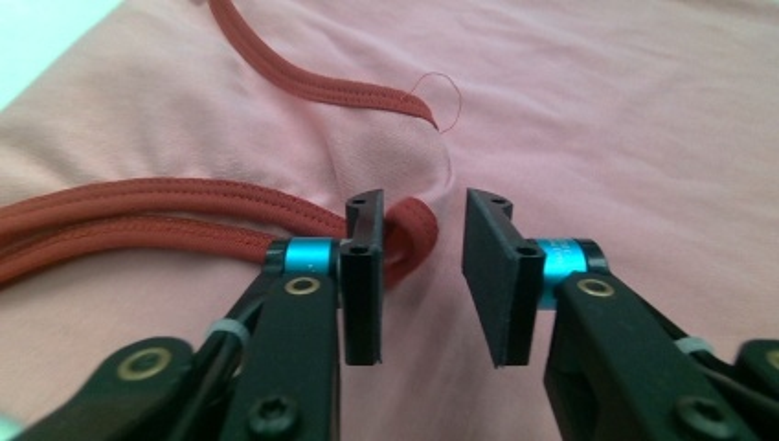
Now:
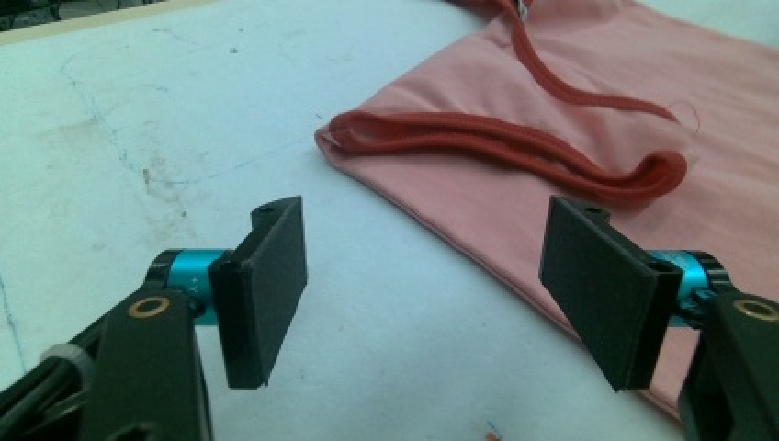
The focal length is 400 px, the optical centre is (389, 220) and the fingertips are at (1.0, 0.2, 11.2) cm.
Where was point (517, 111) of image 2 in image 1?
[198, 148]
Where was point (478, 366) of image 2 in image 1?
out of view
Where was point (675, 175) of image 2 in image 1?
[422, 240]
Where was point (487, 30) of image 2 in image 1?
out of view
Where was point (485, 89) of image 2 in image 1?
[144, 116]
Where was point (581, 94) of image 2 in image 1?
[303, 80]
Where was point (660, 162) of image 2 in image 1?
[397, 227]
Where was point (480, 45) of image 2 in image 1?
[146, 15]
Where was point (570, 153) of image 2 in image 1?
[287, 208]
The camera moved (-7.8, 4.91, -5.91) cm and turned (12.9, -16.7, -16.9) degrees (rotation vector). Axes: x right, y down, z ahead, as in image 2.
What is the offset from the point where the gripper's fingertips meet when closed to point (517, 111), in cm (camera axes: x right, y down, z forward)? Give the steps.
Same point in image 1: (198, 148)
Lens distortion: small
With the camera's turn undone = (198, 148) rotated by (-12.9, 16.7, 16.9) degrees = (342, 210)
Disparity in x = 342 − 517 = -175 px
Pixels from centre = 342 − 389 = -47 px
Depth = (focal length × move right − pixels from centre × move ahead) / disparity = (400 × (-7.8) − (-47) × (-5.91)) / (-175) = (-3120 − 277.77) / (-175) = -3397.77 / (-175) = 19.4 cm
Right of the camera = (x − centre x) × depth / focal length = (517 − 389) × 19.4 / 400 = 6.2 cm
Down from the camera = (y − centre y) × depth / focal length = (111 − 220) × 19.4 / 400 = -5.3 cm
From the fingertips = (right, down, depth) − fingertips = (6.2, -5.3, 19.4) − (1.0, 0.2, 11.2) = (5.2, -5.5, 8.2) cm
Would the fingertips close on that exact spot? no
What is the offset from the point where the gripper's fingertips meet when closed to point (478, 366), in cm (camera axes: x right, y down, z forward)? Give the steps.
Same point in image 1: out of view, so can't triangulate
Estimated depth ≈ 12.4 cm
Right of the camera = (x − centre x) × depth / focal length = (478 − 389) × 12.4 / 400 = 2.8 cm
Down from the camera = (y − centre y) × depth / focal length = (366 − 220) × 12.4 / 400 = 4.5 cm
From the fingertips = (right, down, depth) − fingertips = (2.8, 4.5, 12.4) − (1.0, 0.2, 11.2) = (1.8, 4.3, 1.2) cm
Would the fingertips close on that exact spot? no
